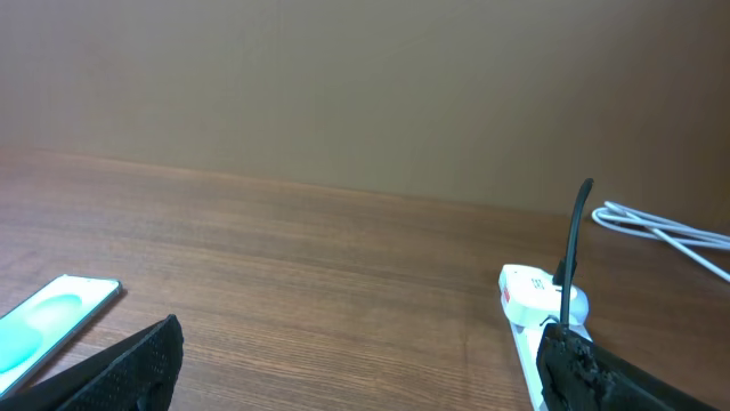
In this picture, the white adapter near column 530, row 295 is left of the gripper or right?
Right.

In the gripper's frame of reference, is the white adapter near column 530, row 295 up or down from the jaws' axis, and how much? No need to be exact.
14 cm down.

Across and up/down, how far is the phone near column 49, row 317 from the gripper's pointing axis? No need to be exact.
27 cm to the left, then 15 cm down.

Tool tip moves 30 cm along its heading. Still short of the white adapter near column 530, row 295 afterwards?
No.

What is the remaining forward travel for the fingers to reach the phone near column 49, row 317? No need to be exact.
18 cm.

